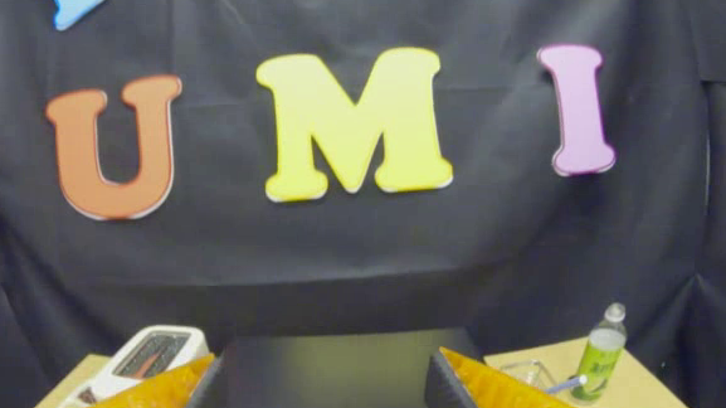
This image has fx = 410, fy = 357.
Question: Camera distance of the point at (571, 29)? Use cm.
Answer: 74.4 cm

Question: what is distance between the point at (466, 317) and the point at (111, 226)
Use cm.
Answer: 77.3 cm

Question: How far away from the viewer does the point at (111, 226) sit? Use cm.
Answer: 70.7 cm

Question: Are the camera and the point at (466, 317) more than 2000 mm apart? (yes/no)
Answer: no

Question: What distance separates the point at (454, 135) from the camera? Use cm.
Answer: 77.7 cm

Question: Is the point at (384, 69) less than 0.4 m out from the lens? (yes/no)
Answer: no

